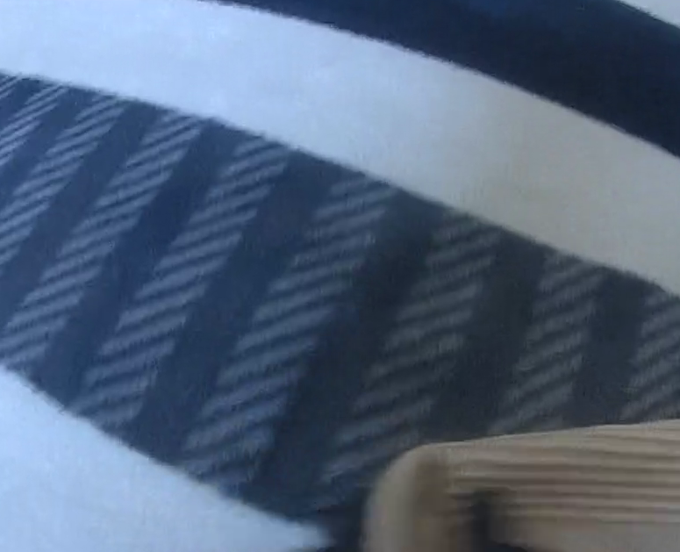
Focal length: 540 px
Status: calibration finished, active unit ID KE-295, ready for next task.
How far from the camera would you say point (30, 354) is? Give it in cm. A rough figure will do. Say it as you would aloud. Answer: twelve centimetres
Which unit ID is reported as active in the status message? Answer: KE-295
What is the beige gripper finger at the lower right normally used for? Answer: Grasping and holding objects
Say the depth of point (179, 343). Give it in cm. A rough figure will do. Say it as you would aloud. Answer: twelve centimetres
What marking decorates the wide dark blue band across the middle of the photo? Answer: It has slanted rows made up of short, pale diagonal lines.
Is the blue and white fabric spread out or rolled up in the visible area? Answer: The fabric is spread out.
I need to know: is point (490, 501) nearer the camera than the striped bed blanket at (254, 109) is? Yes or no? Answer: yes
Depth of point (500, 94) from the viewer? Give it in cm. A rough figure will do. Say it as you would aloud. Answer: sixteen centimetres
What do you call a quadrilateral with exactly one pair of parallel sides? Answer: A trapezoid (trapezium in British English)
